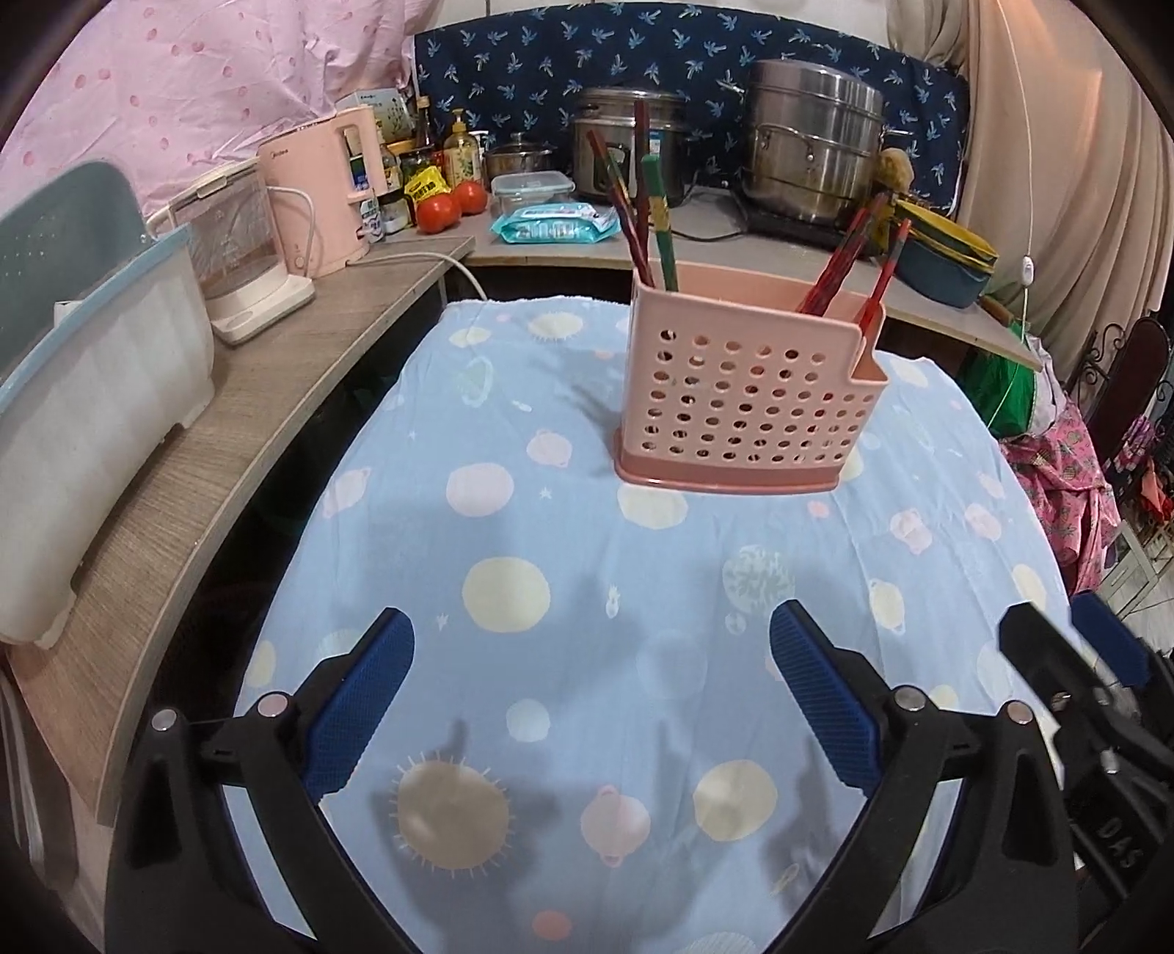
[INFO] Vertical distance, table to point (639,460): 18 millimetres.
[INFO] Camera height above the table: 246 millimetres.
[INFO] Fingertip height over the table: 125 millimetres.
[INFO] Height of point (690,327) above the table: 124 millimetres.
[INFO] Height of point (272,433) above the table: 39 millimetres.
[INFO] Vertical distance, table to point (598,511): 0 millimetres.
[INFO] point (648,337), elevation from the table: 114 millimetres.
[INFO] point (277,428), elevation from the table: 39 millimetres.
